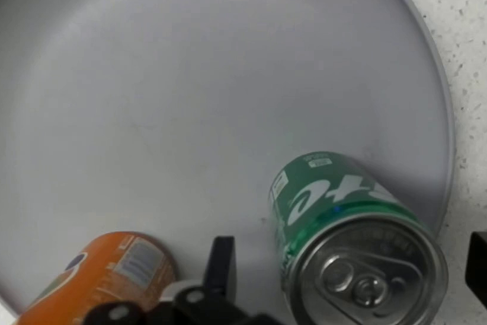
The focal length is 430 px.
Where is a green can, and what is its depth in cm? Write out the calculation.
Pixel: (355, 246)
Edge pixels: (282, 257), (432, 238)
Apparent size = sqrt((432 - 282)**2 + (257 - 238)**2) = 151 px
Real size ~ 5.2 cm
Depth = focal length * real size / apparent size = 430 * 5.2 / 151 = 14.8 cm
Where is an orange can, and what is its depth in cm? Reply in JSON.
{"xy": [83, 290], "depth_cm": 17.3}
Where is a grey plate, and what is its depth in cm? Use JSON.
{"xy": [154, 124], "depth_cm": 22.7}
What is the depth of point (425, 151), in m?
0.237
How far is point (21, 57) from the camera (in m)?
0.215
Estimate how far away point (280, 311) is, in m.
0.264
